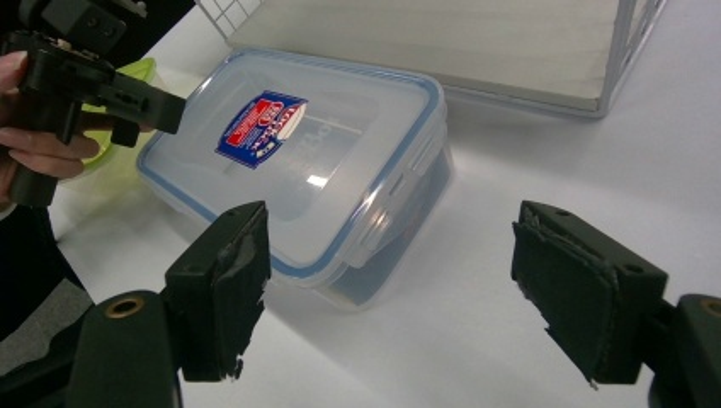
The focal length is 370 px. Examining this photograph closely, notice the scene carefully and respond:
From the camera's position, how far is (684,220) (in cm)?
17.5

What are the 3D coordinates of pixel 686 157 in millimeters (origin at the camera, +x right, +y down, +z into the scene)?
(168, -24, 189)

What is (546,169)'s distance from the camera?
0.214 m

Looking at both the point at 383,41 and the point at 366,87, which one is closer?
the point at 366,87

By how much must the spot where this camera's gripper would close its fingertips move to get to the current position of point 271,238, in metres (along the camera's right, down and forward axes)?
(-0.050, 0.010, 0.060)

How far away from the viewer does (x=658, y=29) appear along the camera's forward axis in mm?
233

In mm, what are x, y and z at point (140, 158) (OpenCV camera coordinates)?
(-154, -31, 258)

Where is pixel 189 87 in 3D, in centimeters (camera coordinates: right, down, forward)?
(-19.9, -13.6, 43.0)

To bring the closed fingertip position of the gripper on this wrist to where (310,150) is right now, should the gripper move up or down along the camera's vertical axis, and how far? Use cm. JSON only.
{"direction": "up", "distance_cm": 3.4}

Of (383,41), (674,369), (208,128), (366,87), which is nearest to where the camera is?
(674,369)

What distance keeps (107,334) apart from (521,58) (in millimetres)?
263

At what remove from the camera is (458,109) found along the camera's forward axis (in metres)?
0.261

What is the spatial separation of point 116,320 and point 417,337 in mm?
158

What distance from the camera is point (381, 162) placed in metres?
0.172

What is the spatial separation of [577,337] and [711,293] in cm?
13.4

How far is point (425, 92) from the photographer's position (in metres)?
0.185

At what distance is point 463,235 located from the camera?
0.212 m

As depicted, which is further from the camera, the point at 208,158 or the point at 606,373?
the point at 208,158

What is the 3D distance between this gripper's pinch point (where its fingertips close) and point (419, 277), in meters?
0.106

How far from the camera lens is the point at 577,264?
7.4cm

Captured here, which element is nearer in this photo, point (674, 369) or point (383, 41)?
point (674, 369)

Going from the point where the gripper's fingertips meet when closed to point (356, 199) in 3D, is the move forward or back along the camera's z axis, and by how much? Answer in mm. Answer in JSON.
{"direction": "forward", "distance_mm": 54}

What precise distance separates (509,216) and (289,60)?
0.170 meters

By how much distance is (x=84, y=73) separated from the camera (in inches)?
8.28

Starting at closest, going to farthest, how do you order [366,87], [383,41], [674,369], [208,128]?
[674,369] → [366,87] → [208,128] → [383,41]

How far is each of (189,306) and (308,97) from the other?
0.167 meters

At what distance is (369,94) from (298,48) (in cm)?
19.6
